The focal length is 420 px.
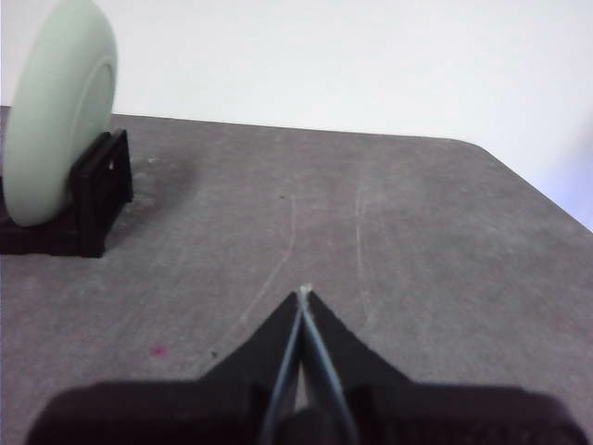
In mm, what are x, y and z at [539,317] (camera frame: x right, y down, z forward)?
(200, 82, 356)

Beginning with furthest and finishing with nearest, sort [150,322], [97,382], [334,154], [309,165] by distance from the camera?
[334,154] → [309,165] → [150,322] → [97,382]

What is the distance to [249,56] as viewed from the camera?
675 millimetres

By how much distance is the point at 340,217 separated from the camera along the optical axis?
0.48 metres

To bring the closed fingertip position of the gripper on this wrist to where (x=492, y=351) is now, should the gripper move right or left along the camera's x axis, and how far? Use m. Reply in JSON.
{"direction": "right", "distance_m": 0.141}

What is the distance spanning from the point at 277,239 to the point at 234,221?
0.186 ft

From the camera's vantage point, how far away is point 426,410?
54mm

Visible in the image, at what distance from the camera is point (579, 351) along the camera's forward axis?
32.4 centimetres

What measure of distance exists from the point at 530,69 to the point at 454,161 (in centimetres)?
21.0

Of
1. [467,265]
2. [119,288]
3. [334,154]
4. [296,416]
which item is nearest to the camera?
[296,416]

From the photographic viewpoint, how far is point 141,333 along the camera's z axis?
0.968 ft

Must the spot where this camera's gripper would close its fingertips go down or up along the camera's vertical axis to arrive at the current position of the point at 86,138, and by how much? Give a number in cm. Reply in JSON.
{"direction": "up", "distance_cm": 9.7}

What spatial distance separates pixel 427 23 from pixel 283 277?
0.52 metres

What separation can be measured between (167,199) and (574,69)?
2.291 feet

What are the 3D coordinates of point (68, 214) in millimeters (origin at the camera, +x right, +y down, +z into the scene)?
(-199, -6, 354)

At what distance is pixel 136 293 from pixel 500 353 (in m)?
0.28

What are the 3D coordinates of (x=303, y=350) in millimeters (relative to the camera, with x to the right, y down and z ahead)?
(0, 36, 116)

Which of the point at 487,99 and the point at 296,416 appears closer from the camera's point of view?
the point at 296,416

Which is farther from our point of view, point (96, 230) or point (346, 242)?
point (346, 242)

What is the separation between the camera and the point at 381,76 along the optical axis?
2.304 feet

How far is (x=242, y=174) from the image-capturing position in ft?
1.82

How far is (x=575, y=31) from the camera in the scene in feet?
2.23

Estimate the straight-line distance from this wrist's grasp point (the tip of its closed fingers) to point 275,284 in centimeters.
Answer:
22.8

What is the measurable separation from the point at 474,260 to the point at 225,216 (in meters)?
0.26

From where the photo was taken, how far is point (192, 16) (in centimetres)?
64.2

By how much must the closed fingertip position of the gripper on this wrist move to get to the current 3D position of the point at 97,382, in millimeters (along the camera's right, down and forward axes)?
(-126, 73, 124)

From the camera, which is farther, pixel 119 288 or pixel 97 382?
pixel 119 288
